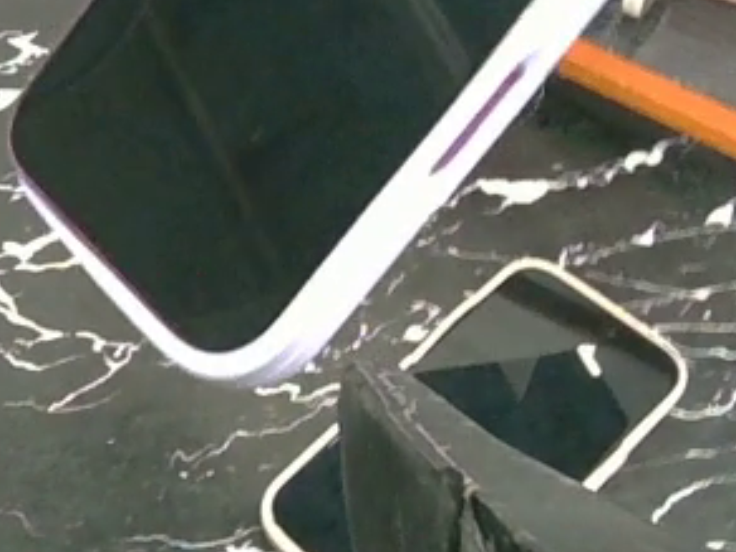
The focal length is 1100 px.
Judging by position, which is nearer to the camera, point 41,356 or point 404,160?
point 404,160

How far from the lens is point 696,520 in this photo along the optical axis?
387 mm

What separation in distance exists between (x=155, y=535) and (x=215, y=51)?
0.237 m

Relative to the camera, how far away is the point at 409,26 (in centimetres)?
15.5

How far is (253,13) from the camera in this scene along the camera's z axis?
0.545 ft

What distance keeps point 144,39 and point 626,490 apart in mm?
273

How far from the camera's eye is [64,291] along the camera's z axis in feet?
1.372

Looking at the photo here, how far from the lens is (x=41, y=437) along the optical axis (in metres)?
0.382

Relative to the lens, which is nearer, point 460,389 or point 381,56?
point 381,56

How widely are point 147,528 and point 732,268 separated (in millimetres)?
245

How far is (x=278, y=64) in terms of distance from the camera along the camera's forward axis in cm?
16.3

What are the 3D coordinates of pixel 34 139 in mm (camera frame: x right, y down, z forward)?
(-57, -23, 179)

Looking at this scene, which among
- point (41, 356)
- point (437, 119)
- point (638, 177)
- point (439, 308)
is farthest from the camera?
point (638, 177)

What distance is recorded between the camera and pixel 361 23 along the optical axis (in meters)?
0.158

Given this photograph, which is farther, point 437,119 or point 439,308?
point 439,308

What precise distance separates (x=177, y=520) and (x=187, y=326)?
0.226 meters

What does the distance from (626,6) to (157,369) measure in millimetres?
260

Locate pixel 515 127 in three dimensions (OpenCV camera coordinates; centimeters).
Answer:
(6.1, -6.4, 48.7)

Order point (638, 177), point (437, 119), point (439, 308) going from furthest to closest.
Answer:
point (638, 177), point (439, 308), point (437, 119)

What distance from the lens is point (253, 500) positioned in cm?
37.5

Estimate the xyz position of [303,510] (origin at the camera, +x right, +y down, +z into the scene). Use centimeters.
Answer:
(-2.3, 7.8, 37.0)

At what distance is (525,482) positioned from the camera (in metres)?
0.101

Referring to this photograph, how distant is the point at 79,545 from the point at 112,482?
25 millimetres
